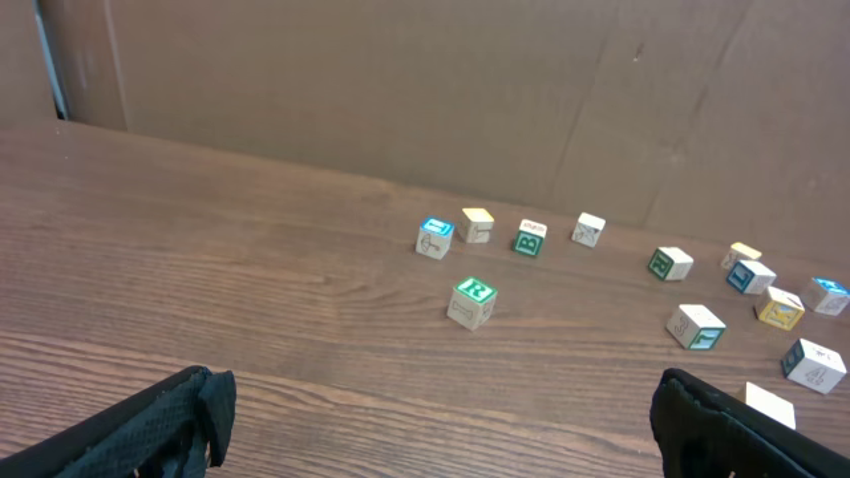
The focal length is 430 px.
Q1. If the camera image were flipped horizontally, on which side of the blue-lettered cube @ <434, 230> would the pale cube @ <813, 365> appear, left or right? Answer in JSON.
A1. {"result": "left"}

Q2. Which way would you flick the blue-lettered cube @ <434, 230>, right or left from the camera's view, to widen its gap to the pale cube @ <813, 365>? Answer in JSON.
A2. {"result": "left"}

